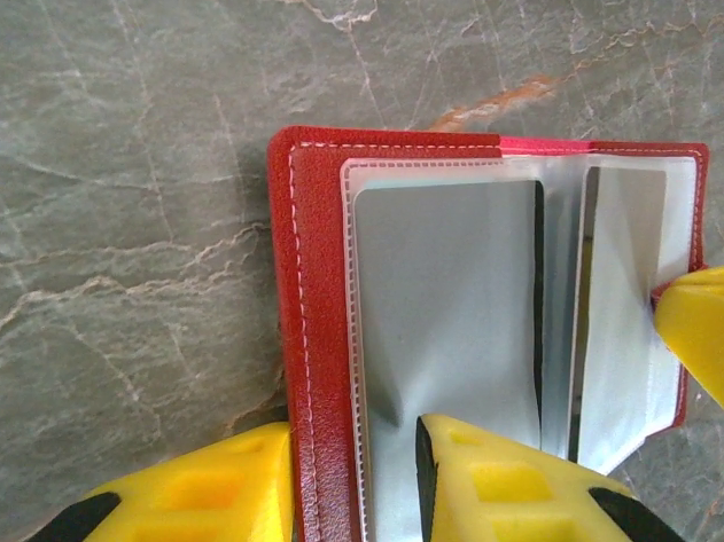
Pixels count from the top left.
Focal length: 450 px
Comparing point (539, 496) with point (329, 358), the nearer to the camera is point (539, 496).
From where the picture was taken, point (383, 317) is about 95 mm away.
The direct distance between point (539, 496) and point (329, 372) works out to 41 mm.
